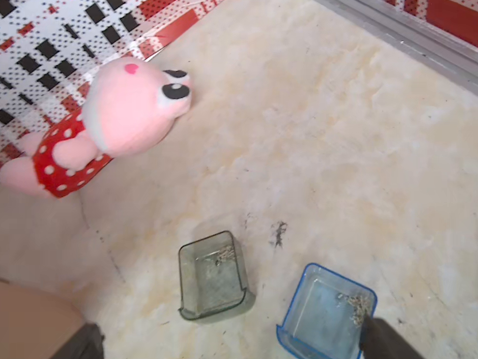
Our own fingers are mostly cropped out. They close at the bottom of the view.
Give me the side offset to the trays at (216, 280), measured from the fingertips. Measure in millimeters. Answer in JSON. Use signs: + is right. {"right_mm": -12}
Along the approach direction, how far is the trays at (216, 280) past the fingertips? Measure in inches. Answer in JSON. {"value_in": 5.8}
